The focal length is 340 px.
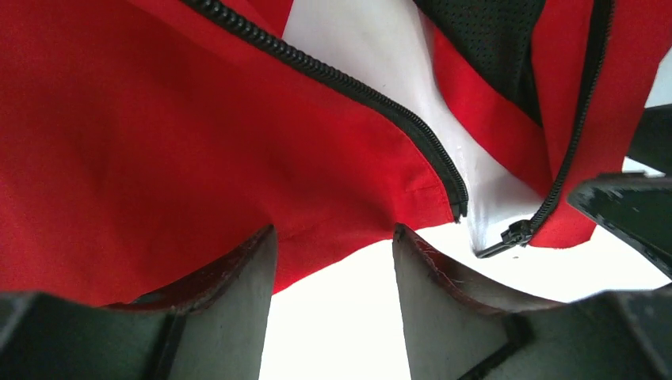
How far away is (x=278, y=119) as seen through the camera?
13.6cm

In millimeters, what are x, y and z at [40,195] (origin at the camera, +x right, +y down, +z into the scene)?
(-95, 2, 107)

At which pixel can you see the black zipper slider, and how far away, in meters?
(514,235), 0.177 meters

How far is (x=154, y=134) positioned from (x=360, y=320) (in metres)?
0.13

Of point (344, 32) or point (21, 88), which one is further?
point (344, 32)

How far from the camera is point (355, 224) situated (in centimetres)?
15.5

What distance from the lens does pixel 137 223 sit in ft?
0.40

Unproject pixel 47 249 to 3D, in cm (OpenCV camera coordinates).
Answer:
(-9.6, 1.9, 11.1)

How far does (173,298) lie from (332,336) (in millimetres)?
121

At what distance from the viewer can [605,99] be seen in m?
0.13

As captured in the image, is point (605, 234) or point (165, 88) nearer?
point (165, 88)

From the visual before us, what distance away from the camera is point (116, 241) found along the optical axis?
12.0 cm

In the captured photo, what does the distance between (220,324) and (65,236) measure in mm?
75

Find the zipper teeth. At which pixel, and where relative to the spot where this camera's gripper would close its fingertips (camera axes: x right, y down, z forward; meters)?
(462, 190), offset (0.061, -0.018, 0.014)

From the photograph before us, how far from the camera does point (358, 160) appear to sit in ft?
0.49

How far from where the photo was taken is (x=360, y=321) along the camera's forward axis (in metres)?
0.18

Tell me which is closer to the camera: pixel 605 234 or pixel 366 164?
pixel 366 164

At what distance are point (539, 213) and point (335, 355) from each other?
0.410 ft

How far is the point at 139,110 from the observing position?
11.7 cm
